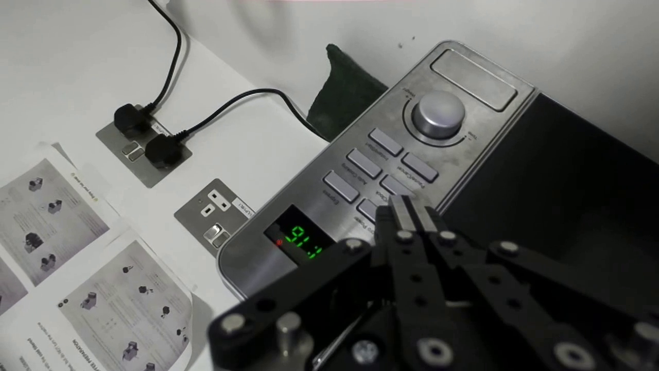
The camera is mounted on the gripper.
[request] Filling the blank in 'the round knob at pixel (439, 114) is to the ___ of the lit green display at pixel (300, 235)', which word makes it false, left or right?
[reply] left
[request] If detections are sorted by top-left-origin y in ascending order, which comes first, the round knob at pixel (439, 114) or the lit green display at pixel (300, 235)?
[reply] the round knob
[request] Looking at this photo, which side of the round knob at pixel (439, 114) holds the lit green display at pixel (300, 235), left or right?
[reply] left
